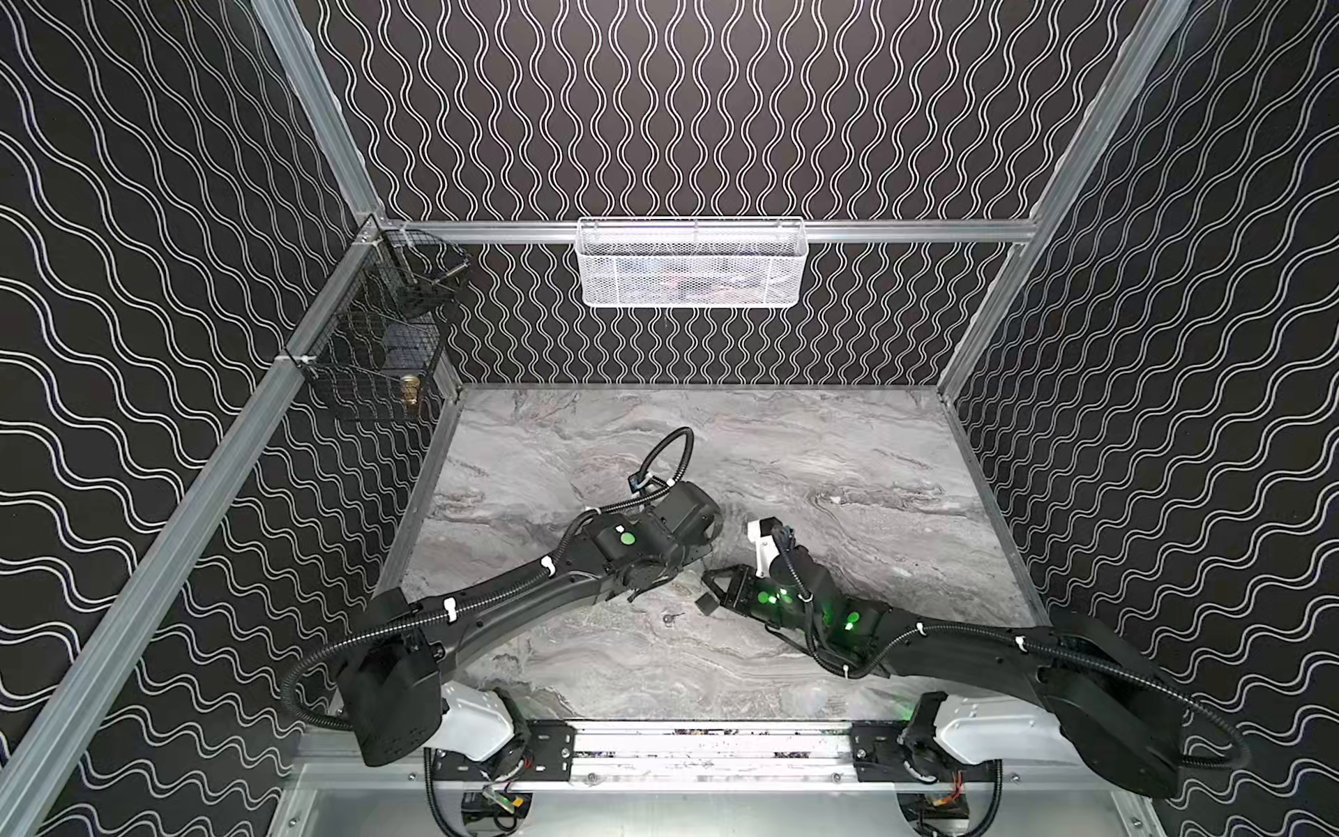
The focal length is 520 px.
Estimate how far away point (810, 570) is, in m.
0.63
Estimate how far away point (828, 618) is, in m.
0.63
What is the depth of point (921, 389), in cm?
123.8
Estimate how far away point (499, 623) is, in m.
0.46
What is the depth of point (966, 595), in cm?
91.3
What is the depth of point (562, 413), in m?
1.18
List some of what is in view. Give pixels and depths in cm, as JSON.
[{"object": "aluminium base rail", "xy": [683, 755], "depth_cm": 76.9}]
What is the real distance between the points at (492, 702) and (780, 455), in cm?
71.3
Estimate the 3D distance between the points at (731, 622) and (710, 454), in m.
0.36
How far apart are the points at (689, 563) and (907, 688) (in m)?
0.43
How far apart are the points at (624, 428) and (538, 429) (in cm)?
18.8
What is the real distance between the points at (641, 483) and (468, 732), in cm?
34.6
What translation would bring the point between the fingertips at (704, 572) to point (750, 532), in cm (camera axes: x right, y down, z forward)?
6.8, -6.9, -3.3
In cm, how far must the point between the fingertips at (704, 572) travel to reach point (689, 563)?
10.6
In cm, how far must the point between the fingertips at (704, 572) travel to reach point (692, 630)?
12.9
